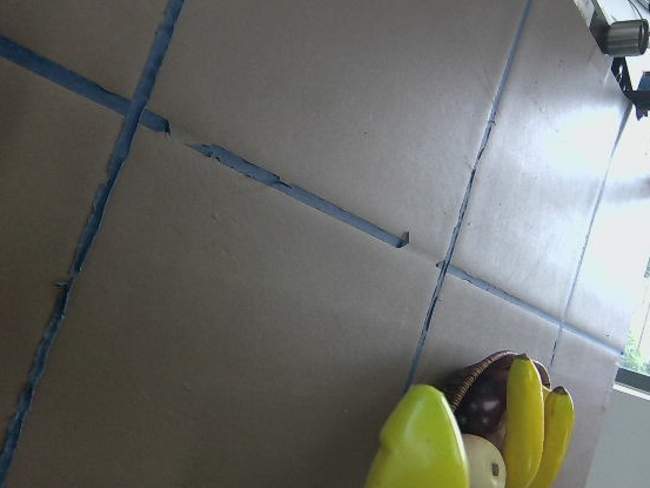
Query: In terms of distance to the camera, which is greater: the spot at pixel <581, 325> or the spot at pixel <179, 40>?
Result: spot at pixel <581, 325>
Query: Straight-line distance, the spot at pixel <356, 325> to the spot at pixel <361, 349>? [inches] No need to be exact. Leave out the unit.
Result: 1
Query: Work out whether the spot at pixel <330, 67> or the spot at pixel <35, 28> is the more distant one.
Result: spot at pixel <330, 67>
Query: What distance separates the spot at pixel <581, 325> from the spot at pixel <330, 67>? [inches] No need to be exact. Leave out the unit.
Result: 30
Query: The spot at pixel <356, 325> closer than the spot at pixel <477, 185>? (yes/no)
Result: Yes
